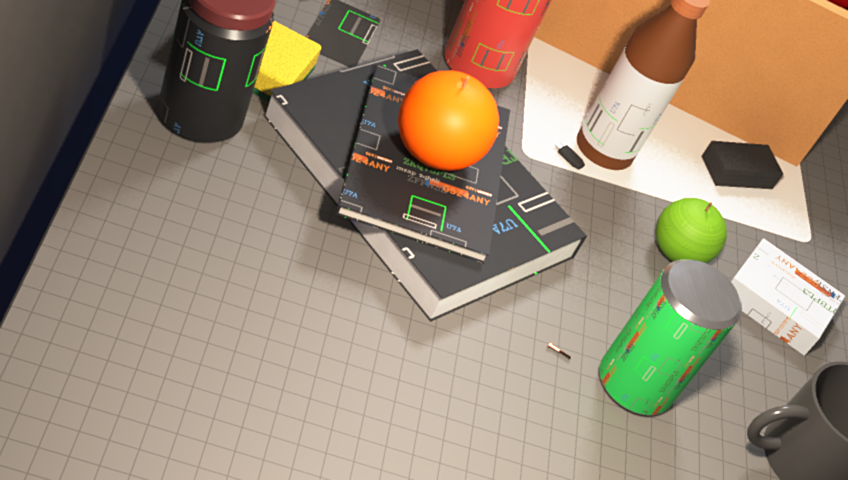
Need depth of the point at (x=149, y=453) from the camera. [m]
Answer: 0.874
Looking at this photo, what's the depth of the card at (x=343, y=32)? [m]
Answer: 1.230
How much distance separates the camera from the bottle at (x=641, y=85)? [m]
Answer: 1.148
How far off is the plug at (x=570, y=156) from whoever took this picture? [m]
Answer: 1.204
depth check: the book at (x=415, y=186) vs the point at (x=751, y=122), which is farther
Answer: point at (x=751, y=122)
